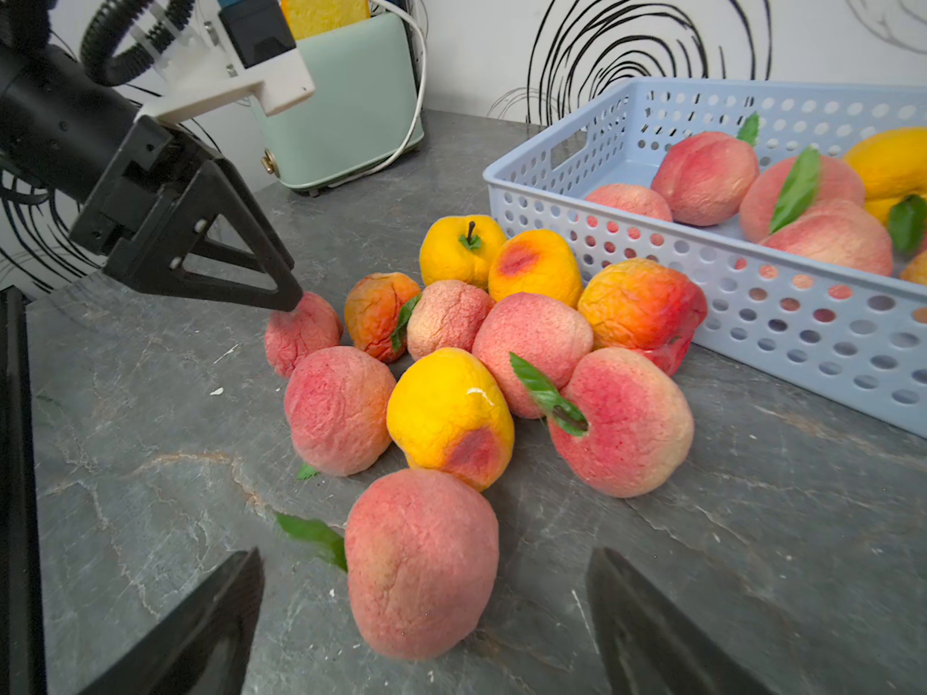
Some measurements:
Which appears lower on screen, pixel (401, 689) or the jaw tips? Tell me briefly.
Pixel (401, 689) is lower in the frame.
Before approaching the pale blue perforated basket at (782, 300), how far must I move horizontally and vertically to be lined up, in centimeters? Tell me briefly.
That's 19.8 cm right and 1.2 cm up.
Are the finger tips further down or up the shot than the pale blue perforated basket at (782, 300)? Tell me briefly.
In the shot, the finger tips appear further down.
